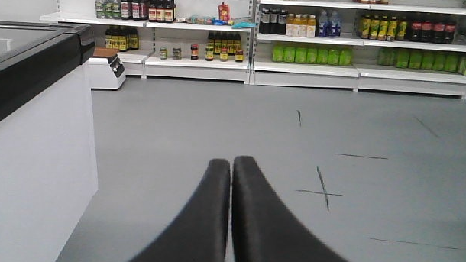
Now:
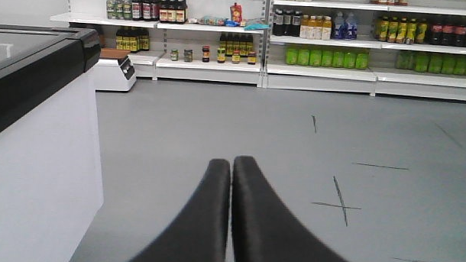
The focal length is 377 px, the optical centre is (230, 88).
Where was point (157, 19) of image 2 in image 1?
[146, 18]
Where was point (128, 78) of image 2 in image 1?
[118, 76]
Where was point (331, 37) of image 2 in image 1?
[316, 35]
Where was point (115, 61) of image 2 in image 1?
[105, 59]
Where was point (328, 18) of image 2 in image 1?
[313, 17]
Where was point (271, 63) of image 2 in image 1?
[258, 60]
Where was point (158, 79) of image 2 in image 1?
[147, 77]
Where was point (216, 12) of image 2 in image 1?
[204, 11]
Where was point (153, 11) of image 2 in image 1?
[142, 11]
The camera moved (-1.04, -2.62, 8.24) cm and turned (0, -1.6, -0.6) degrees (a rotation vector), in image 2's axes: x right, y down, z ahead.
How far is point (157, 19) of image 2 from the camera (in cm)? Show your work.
Same point in image 1: (146, 18)
Lens distortion: small
With the camera's turn undone = (146, 18) rotated by (0, 1.6, 0.6) degrees = (158, 18)
Parallax in x = 158 − 157 = 1 px, too small to triangulate
Estimated depth ≈ 330.7 cm
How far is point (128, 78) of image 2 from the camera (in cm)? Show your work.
Same point in image 1: (118, 76)
Lens distortion: small
With the camera's turn undone = (118, 76) rotated by (0, 1.6, 0.6) degrees = (129, 75)
Parallax in y = 75 − 78 = -3 px, too small to triangulate
Estimated depth ≈ 298.9 cm
